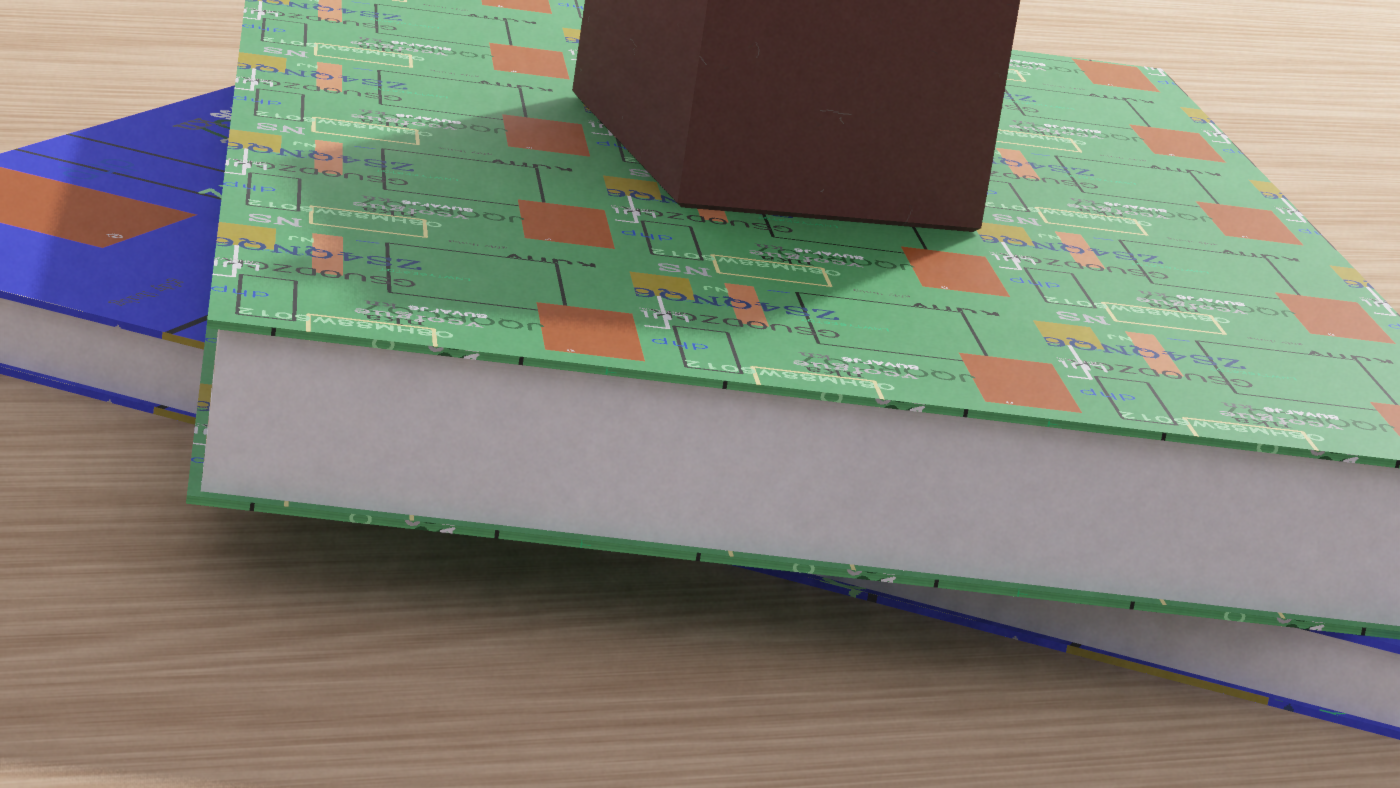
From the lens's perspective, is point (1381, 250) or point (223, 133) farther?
point (1381, 250)

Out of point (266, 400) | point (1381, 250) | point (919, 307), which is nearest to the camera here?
point (266, 400)

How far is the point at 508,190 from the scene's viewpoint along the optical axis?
52.2 cm

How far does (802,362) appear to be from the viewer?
0.46m

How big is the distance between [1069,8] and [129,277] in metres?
0.43

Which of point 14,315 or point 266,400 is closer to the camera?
point 266,400

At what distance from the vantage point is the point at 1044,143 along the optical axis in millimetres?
604

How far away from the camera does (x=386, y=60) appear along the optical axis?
1.940 ft

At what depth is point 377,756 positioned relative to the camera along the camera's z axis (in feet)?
1.35

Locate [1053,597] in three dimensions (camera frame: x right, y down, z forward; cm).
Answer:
(4.1, 2.4, 45.9)

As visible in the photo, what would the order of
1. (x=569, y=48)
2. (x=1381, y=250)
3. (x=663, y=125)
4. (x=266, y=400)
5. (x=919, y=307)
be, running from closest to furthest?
(x=266, y=400), (x=919, y=307), (x=663, y=125), (x=569, y=48), (x=1381, y=250)

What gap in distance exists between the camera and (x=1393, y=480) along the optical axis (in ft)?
1.51

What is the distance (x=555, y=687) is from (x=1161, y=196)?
0.17 meters

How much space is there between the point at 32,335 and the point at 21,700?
117 mm

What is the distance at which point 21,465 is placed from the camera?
48.7 cm

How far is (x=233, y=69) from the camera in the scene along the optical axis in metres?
0.73

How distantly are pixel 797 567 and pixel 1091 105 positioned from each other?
203mm

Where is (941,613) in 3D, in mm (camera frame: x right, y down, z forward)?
(29, 27, 482)

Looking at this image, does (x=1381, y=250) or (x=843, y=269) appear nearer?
(x=843, y=269)

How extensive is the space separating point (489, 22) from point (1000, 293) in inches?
5.95

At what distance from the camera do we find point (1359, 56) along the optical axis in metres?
0.92

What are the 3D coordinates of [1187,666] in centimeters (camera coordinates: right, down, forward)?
(5.8, 3.3, 47.4)

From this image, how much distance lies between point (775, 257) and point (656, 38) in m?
0.05
